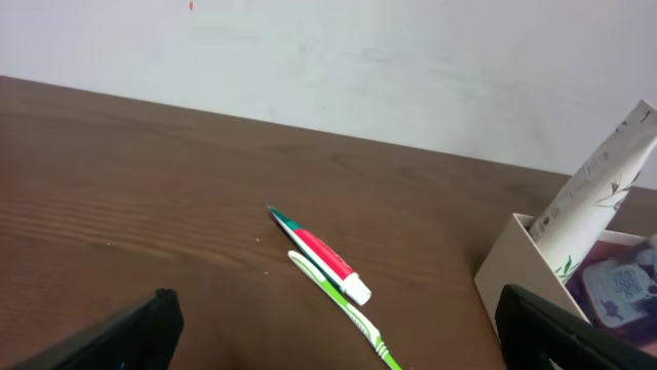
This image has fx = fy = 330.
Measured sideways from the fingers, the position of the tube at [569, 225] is 19 cm right.
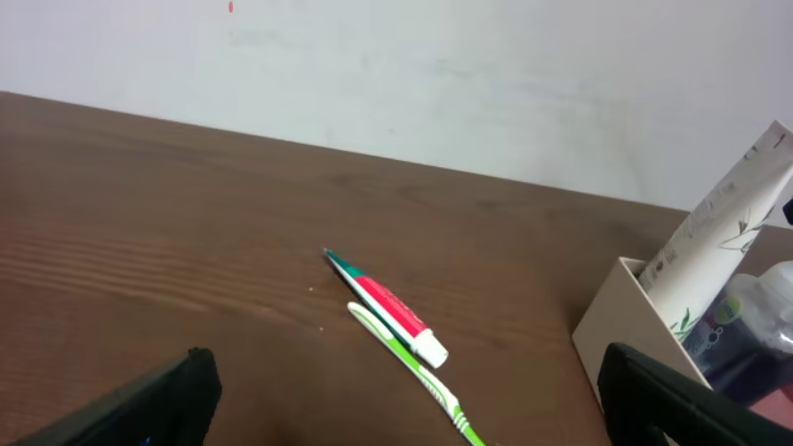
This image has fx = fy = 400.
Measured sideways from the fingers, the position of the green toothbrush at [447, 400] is 3 cm right.
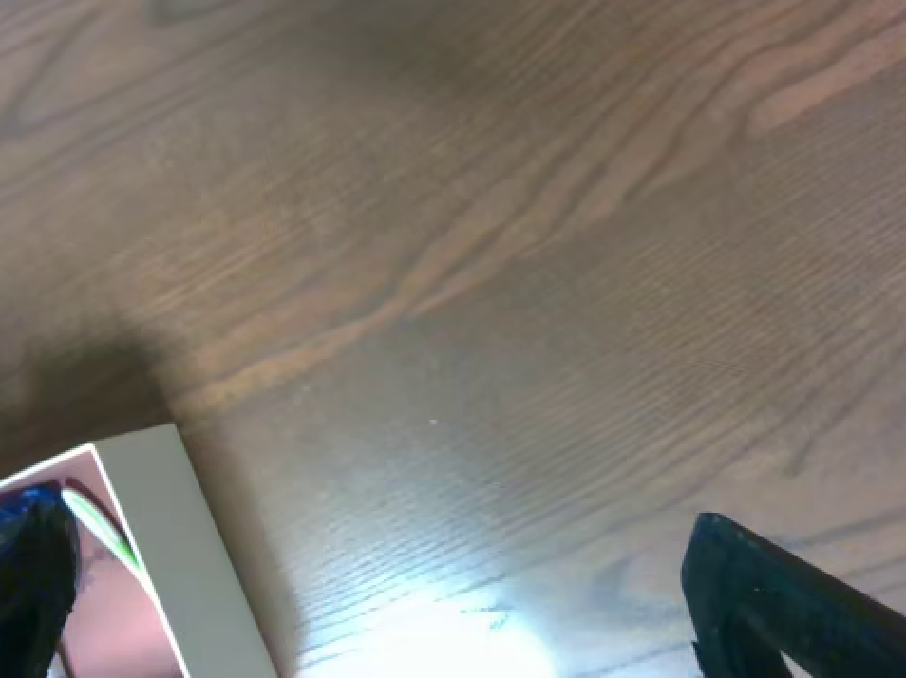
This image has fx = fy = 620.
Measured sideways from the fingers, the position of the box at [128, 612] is 16 cm left.
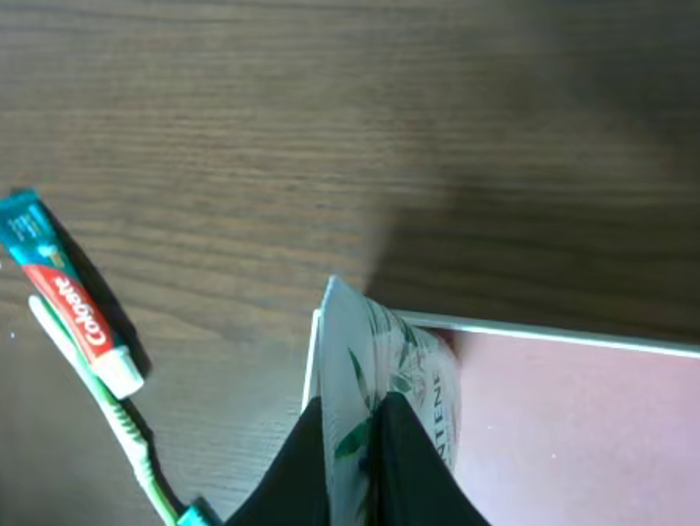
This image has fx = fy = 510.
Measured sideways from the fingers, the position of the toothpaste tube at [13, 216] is 21 cm left.
